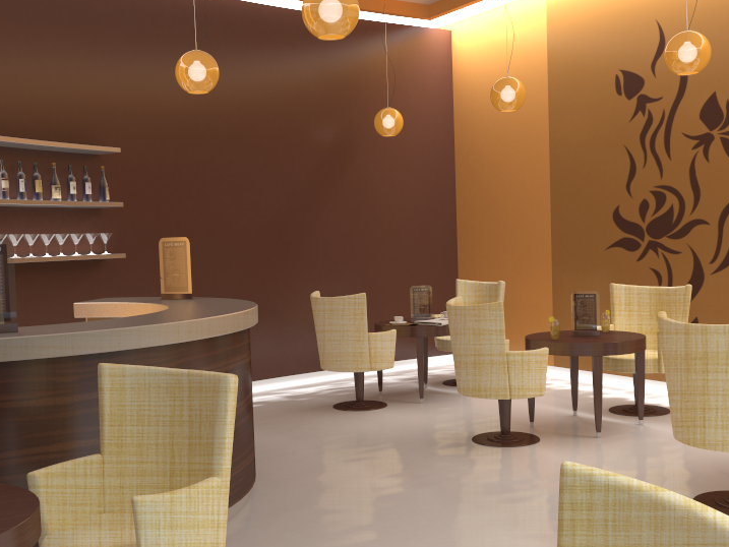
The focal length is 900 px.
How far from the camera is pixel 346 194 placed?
9.57m

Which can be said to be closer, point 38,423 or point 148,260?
point 38,423

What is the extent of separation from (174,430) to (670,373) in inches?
104

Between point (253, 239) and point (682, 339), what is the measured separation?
511 cm

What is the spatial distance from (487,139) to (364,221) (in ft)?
5.34

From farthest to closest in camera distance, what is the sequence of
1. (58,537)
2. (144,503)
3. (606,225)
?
(606,225)
(58,537)
(144,503)

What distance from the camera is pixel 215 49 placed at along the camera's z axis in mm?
8521

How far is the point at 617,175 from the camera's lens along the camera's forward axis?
840cm

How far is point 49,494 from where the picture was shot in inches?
125

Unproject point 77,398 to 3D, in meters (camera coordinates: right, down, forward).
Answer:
(-1.26, 0.55, 3.92)

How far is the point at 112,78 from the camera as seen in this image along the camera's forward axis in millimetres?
7654

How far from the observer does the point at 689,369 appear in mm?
4529

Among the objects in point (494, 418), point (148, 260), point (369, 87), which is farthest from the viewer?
point (369, 87)

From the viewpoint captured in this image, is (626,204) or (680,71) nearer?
(680,71)

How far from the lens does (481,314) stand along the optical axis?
19.8 feet

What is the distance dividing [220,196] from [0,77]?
2.41 m

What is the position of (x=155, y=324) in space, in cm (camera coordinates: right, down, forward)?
(-96, 24, 412)

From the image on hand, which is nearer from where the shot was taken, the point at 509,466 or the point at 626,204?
the point at 509,466

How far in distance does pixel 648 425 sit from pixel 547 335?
0.99 meters

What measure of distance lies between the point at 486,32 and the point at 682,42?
4021mm

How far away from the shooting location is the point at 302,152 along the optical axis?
922 centimetres

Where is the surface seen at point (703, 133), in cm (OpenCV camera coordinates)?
(283, -117, 761)

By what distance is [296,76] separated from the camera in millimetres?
9175
